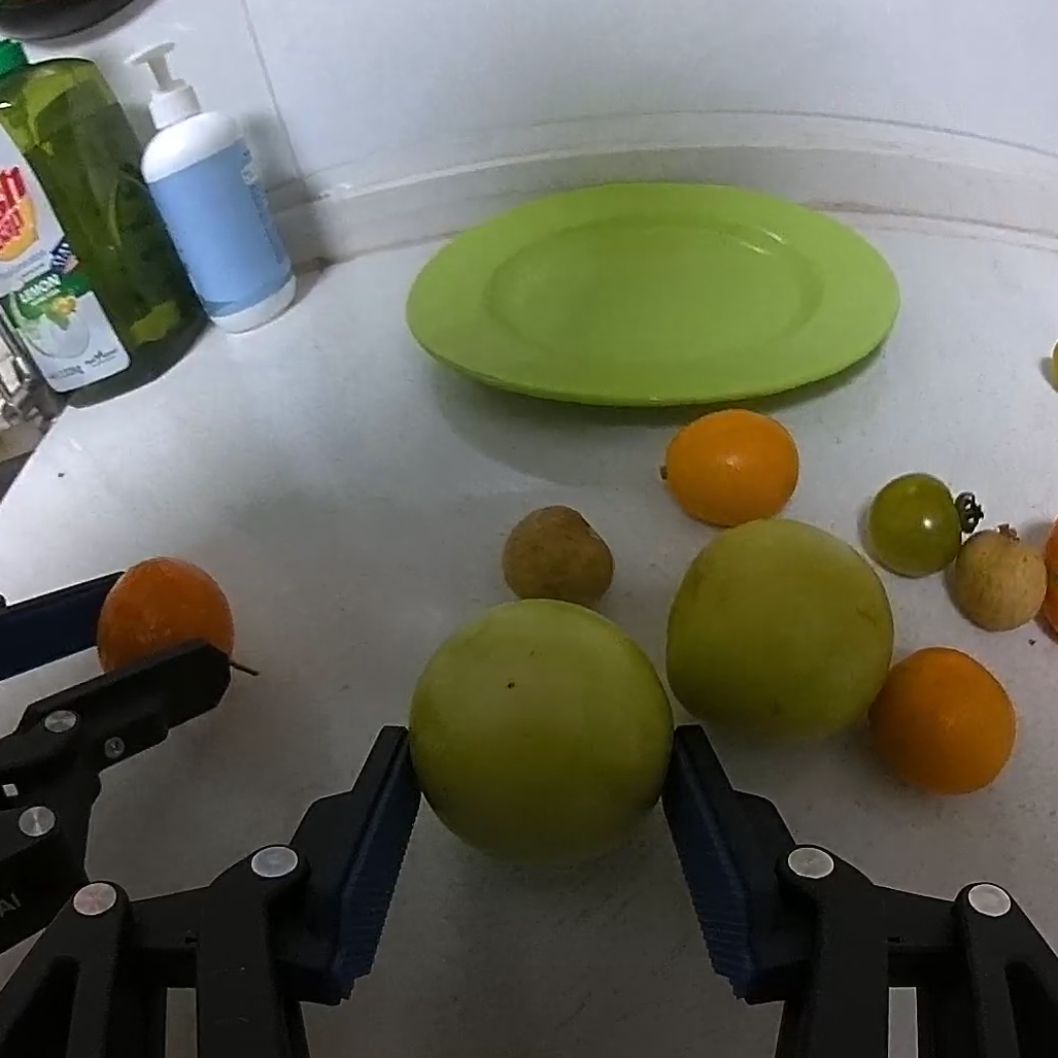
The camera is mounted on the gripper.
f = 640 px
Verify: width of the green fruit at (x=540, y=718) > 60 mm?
no

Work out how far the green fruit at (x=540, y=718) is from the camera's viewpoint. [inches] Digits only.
3.7

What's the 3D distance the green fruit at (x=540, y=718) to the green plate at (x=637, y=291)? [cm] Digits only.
23.0

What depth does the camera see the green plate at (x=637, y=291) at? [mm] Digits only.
265

